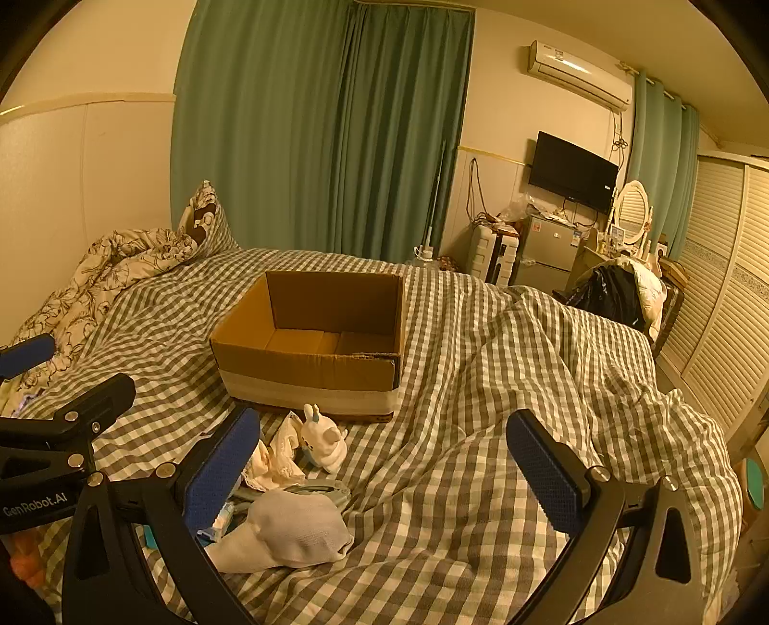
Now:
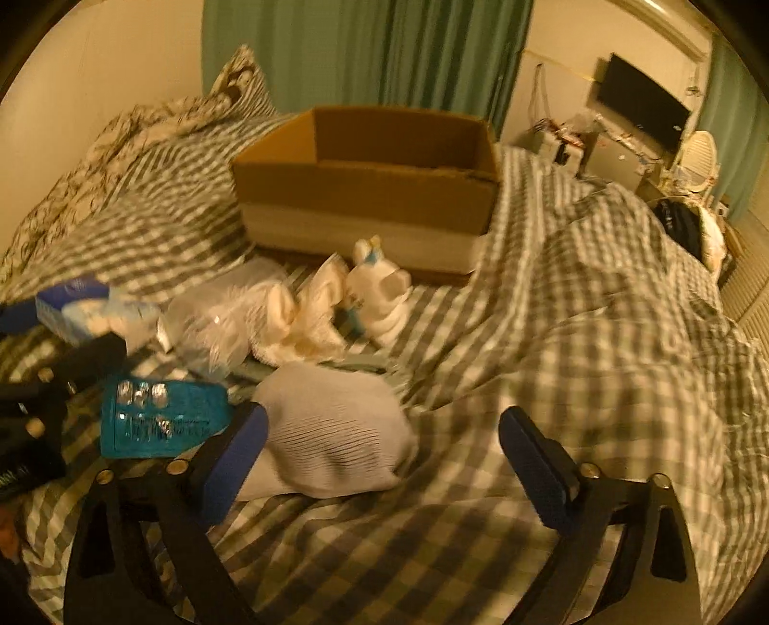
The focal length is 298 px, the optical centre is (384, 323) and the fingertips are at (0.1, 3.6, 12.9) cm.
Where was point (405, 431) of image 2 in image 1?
[343, 527]
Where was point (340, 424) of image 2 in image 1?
[304, 526]
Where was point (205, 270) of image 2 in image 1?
[196, 415]
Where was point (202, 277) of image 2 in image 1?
[195, 422]
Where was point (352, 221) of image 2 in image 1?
[301, 387]
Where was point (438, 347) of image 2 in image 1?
[368, 470]
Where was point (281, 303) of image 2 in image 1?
[260, 451]
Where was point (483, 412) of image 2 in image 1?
[391, 513]
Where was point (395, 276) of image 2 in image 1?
[331, 430]
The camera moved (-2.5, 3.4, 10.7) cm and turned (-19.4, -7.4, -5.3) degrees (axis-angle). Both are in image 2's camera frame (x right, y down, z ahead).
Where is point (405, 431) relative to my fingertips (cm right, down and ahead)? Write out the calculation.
In image 1: (343, 527)
Lens distortion: too large to triangulate
Estimated depth ≈ 13.5 cm
Right of the camera ≈ 1.0 cm
Down from the camera ≈ 5.2 cm
From the fingertips = (right, down, depth) - fingertips = (1.0, 5.2, 13.5) - (0.1, 3.6, 12.9) = (0.9, 1.6, 0.6) cm
Between the fingers? maybe
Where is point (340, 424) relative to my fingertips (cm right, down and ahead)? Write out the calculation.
In image 1: (304, 526)
Lens distortion: too large to triangulate
Estimated depth ≈ 11.7 cm
Right of the camera ≈ -1.8 cm
Down from the camera ≈ 4.2 cm
From the fingertips = (right, down, depth) - fingertips = (-1.8, 4.2, 11.7) - (0.1, 3.6, 12.9) = (-1.9, 0.6, -1.2) cm
Between the fingers? yes
